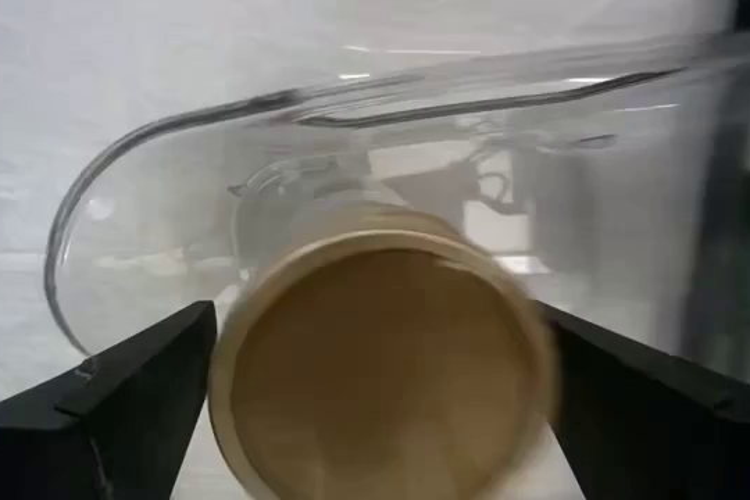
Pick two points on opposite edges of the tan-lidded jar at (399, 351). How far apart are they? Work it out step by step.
Real span ≈ 6.9 cm
Opposite edges: (215, 351), (550, 351)
Span in the image = 550 − 215 = 335 px
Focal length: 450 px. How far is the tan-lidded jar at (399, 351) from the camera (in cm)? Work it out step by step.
Depth = focal length × real span ÷ span in the image = 450 × 6.9 ÷ 335 = 9.3 cm
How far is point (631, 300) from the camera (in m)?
0.20
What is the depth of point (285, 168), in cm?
18.8
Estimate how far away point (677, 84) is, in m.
0.18
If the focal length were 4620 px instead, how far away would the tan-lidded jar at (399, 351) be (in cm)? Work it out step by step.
Depth = focal length × real span ÷ span in the image = 4620 × 6.9 ÷ 335 = 95.2 cm
